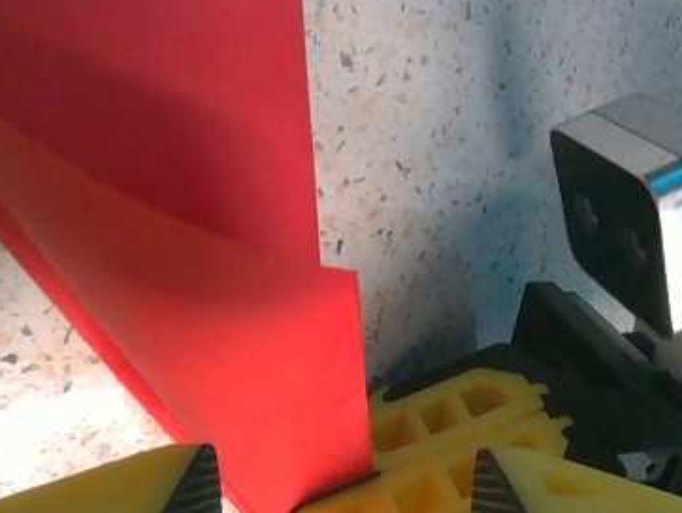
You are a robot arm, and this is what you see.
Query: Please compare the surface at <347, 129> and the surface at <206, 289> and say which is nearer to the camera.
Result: surface at <206, 289>
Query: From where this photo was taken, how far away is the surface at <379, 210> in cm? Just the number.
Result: 17.8
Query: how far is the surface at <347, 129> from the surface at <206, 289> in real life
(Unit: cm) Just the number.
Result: 5.2
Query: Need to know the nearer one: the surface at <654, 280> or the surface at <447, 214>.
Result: surface at <654, 280>
